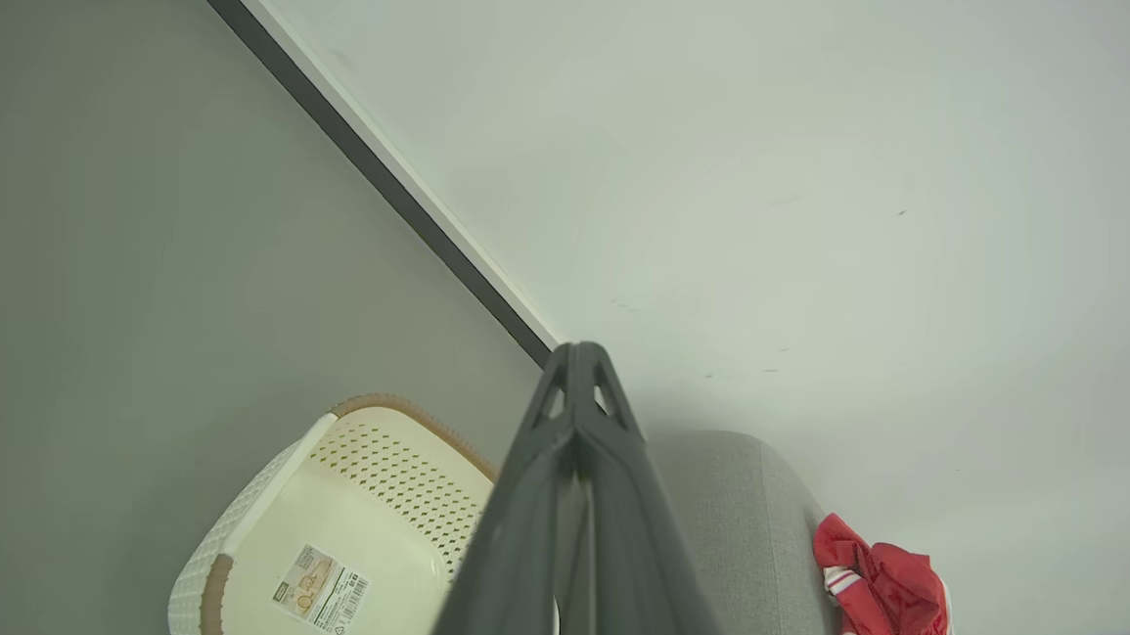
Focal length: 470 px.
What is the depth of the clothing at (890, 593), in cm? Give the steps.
Actual size: about 10.8 cm
Endpoints: (841, 606), (941, 581)
Apparent size = sqrt((941 - 841)^2 + (606 - 581)^2) = 103 px
Distance from the camera = focal length * actual size / apparent size = 470 * 10.8 / 103 = 49.3 cm
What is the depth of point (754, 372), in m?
0.76
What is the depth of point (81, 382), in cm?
35.1
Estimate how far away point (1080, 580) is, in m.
0.97
